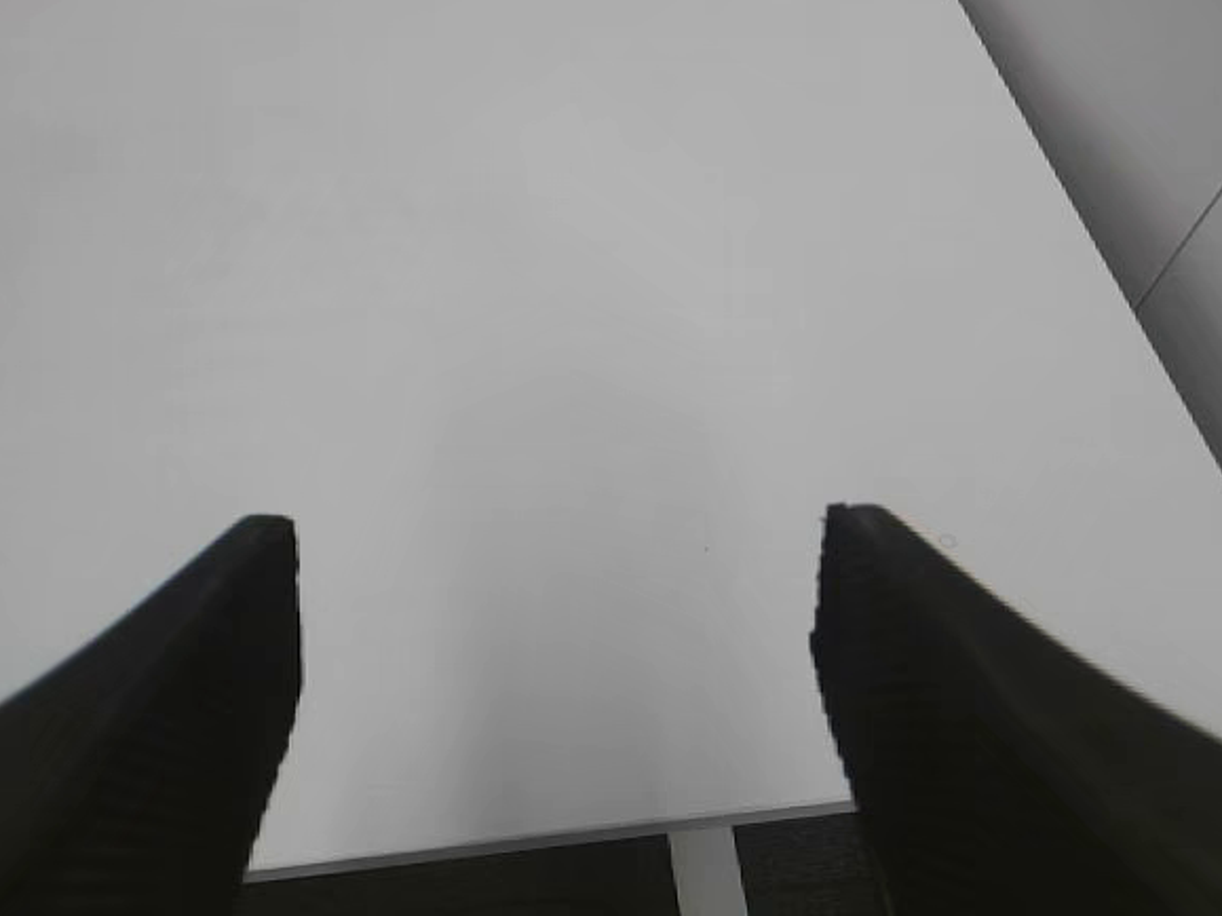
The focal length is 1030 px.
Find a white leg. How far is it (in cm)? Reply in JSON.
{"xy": [701, 874], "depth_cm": 32.7}
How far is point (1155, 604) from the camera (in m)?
0.364
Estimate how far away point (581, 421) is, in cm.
39.9
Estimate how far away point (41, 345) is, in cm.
41.0
